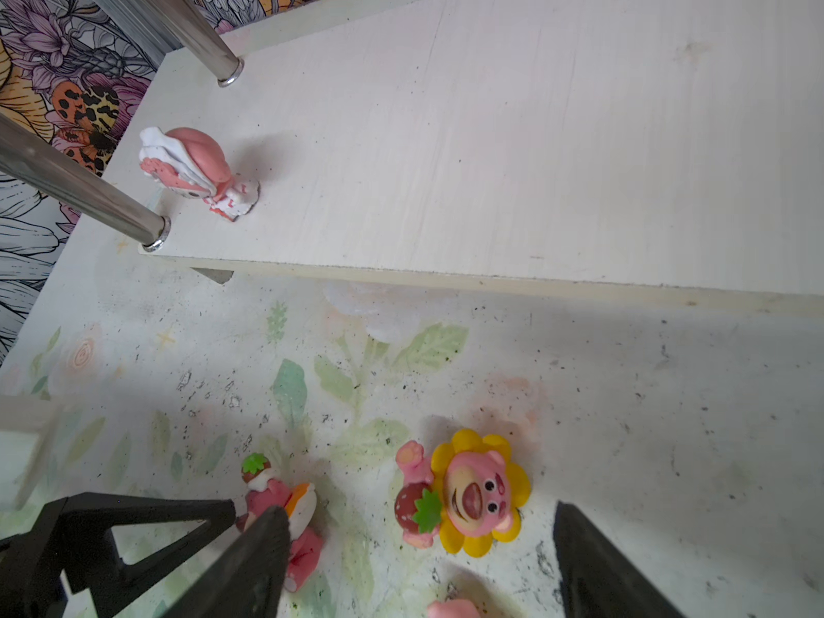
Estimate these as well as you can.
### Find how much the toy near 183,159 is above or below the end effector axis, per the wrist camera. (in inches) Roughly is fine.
That's 3 inches up, gripper frame.

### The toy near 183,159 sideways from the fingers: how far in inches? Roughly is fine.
Roughly 5 inches left for the toy near 183,159.

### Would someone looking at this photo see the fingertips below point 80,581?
No.

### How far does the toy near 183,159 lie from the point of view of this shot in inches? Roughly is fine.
8 inches or so.

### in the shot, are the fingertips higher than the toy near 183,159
No.

